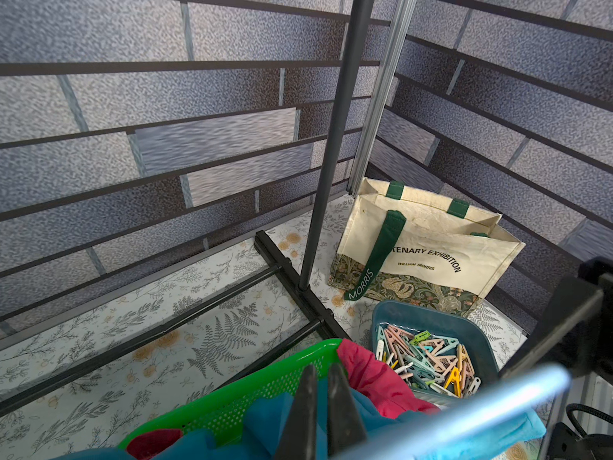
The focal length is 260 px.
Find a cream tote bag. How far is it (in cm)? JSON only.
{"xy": [426, 250], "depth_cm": 51.8}
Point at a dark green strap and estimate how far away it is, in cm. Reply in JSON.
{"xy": [395, 219], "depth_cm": 49.4}
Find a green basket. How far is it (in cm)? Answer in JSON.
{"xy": [216, 411], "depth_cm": 35.7}
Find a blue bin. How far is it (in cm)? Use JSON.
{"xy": [415, 319], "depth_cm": 56.4}
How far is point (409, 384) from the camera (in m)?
0.49
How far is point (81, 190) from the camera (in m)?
0.42
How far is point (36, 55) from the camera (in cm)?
31.5
